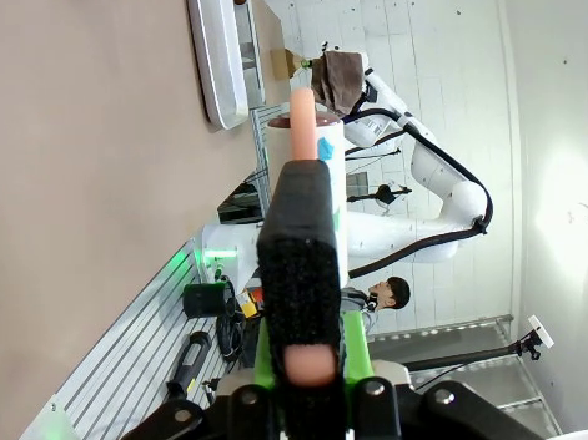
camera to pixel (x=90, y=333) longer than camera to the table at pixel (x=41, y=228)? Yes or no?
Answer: Yes
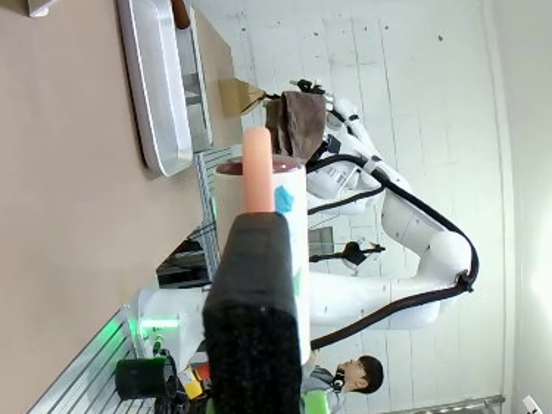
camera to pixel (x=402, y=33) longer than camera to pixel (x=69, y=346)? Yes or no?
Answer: Yes
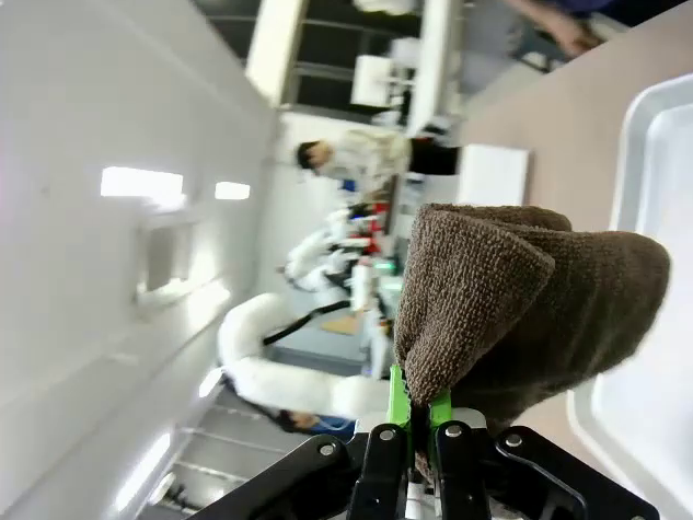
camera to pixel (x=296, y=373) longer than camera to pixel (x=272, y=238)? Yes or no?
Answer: No
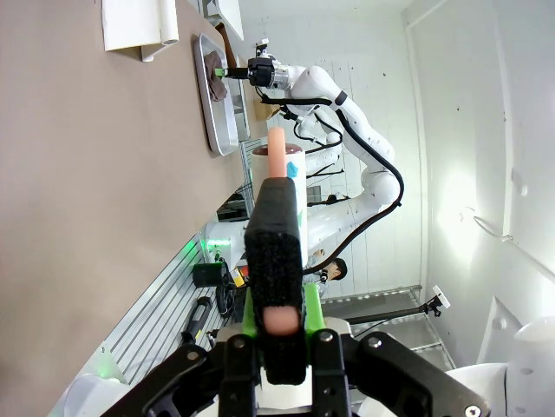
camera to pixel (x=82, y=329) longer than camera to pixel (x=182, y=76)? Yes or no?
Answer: No
